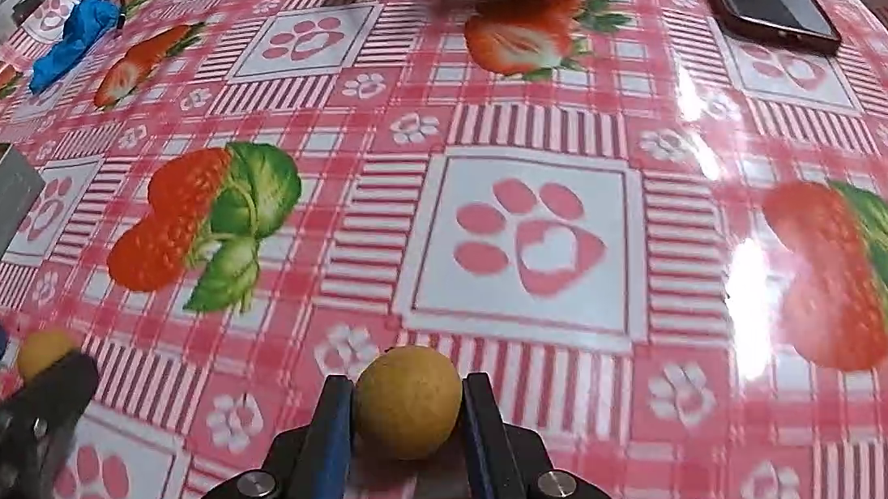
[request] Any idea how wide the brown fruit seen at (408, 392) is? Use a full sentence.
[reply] A gripper closing on the brown fruit seen at (408, 392) needs an opening of about 2.3 centimeters.
